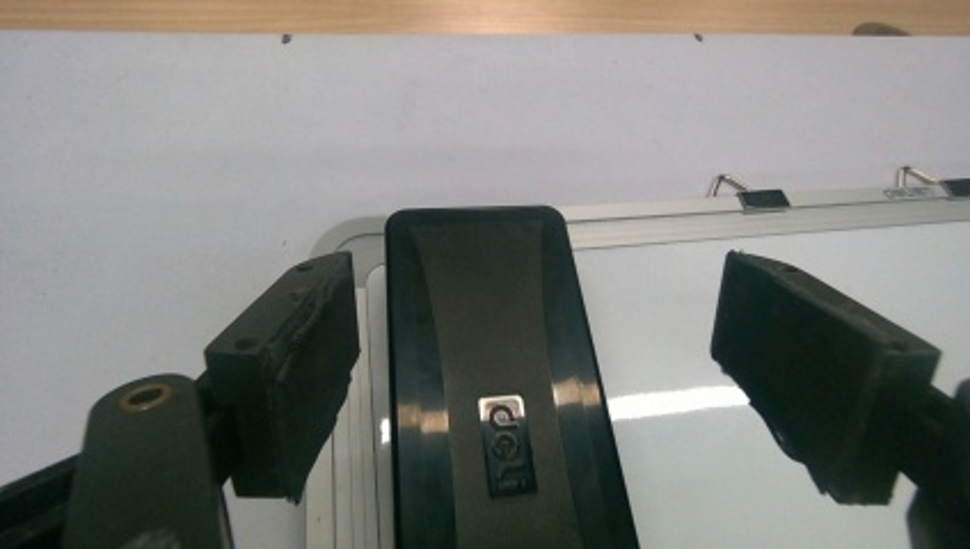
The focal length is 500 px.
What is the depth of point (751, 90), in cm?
23.5
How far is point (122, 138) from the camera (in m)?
0.183
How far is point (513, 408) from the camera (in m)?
0.111
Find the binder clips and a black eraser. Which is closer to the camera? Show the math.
Binder clips: pixel (762, 200), depth ≈ 18.2 cm
Black eraser: pixel (497, 378), depth ≈ 11.4 cm
Compare the depths: 11.4 < 18.2
Closer: black eraser
